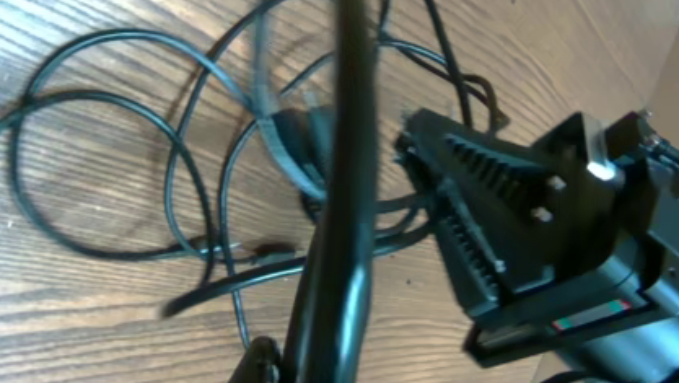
For the point at (26,41) versus the point at (184,300), closer to the camera is the point at (26,41).
The real-world distance between the point at (176,356) and the point at (494,292) is approximately 216 millimetres.
The point at (209,374) sits 361 millimetres from the camera.
The 3D distance between the point at (531,290) and the point at (184,300) comes to 201 millimetres.
The point at (494,292) is at a depth of 214 millimetres.
Between the point at (560,220) and the point at (176,356), the one closer to the camera is the point at (560,220).
Looking through the camera, the point at (531,290) is about 201 millimetres away.
The direct distance between the point at (26,41) and the point at (560,220) works out to 234 millimetres.
